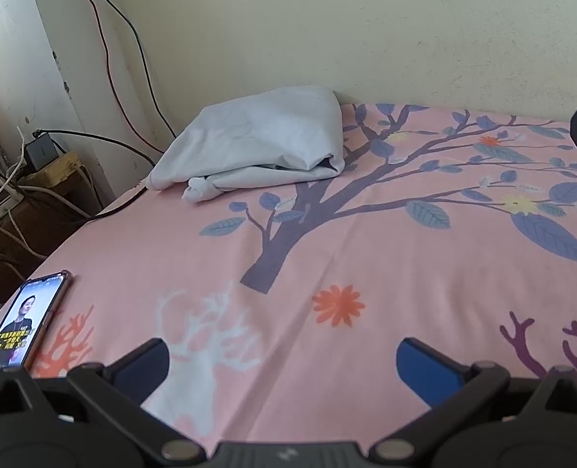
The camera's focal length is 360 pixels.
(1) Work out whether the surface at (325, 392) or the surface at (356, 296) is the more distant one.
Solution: The surface at (356, 296).
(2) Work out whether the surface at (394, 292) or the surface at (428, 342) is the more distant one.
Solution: The surface at (394, 292).
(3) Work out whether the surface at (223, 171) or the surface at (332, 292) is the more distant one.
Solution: The surface at (223, 171).
